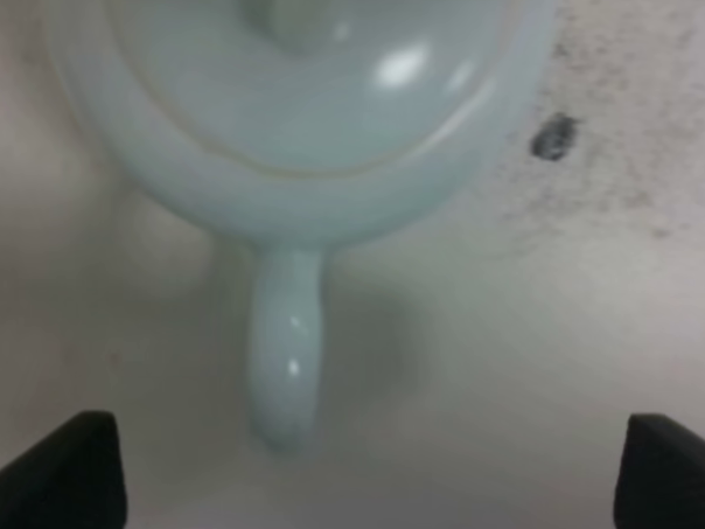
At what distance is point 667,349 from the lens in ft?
0.618

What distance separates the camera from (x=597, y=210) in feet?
0.594

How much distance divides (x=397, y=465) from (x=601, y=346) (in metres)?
0.061

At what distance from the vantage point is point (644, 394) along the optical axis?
0.190 m

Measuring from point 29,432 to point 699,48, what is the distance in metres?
0.191

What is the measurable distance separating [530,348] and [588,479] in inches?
1.59

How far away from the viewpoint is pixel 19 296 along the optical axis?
171 mm

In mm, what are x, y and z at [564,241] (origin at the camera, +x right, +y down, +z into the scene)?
(54, -6, 181)

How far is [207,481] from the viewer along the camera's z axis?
0.604ft

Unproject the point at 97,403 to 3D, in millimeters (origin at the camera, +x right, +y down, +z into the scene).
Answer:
(-63, 35, 178)

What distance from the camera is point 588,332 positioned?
185 millimetres

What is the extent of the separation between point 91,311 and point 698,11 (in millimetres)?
165

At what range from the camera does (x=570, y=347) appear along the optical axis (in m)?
0.185

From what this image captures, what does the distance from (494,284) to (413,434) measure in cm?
4.4

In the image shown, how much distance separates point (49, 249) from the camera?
17.0 cm

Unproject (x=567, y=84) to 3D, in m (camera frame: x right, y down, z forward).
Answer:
(0.053, -0.044, 0.175)

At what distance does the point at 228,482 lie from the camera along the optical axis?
0.184m

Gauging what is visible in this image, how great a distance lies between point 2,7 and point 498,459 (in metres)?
0.162
